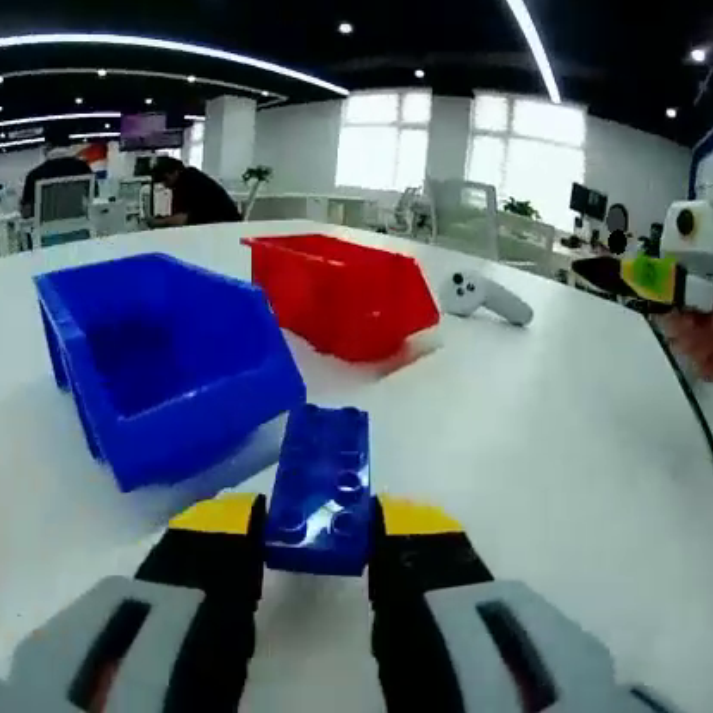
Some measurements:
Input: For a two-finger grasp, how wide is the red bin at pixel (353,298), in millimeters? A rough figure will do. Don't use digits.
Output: One hundred eighty-three millimetres.
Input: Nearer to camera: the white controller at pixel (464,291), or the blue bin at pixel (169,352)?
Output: The blue bin.
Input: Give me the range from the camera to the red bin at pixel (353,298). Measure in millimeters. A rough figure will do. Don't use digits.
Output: Two hundred eighty-four millimetres.
